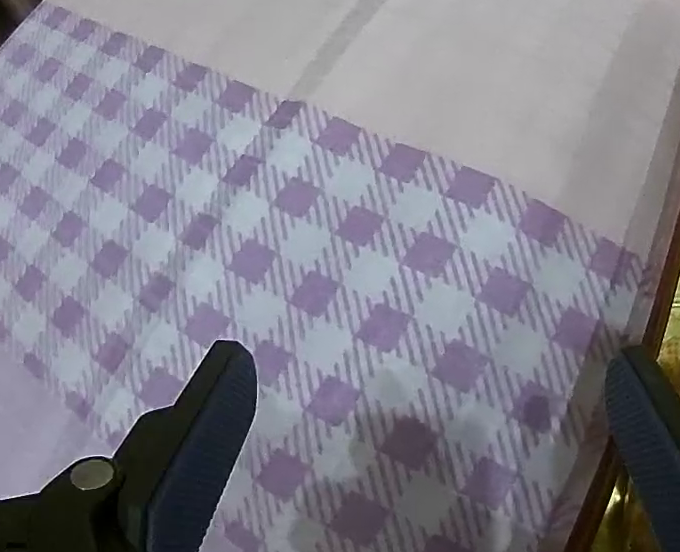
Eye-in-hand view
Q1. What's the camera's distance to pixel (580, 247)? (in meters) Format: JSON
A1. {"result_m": 0.182}

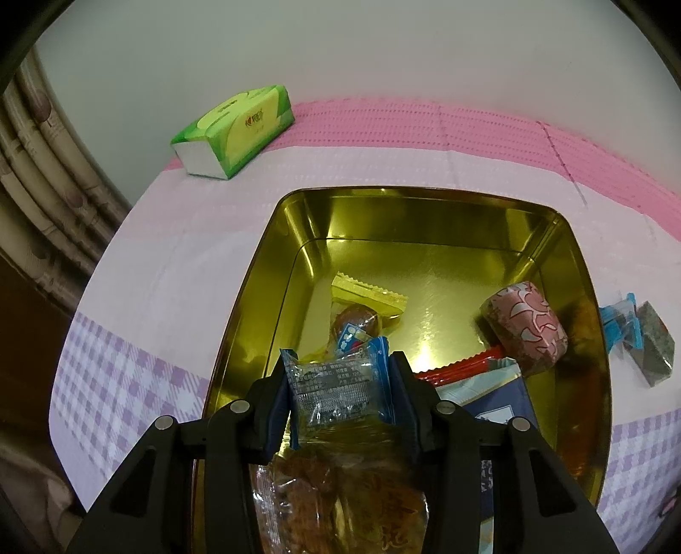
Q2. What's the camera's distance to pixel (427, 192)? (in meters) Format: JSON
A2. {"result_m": 0.131}

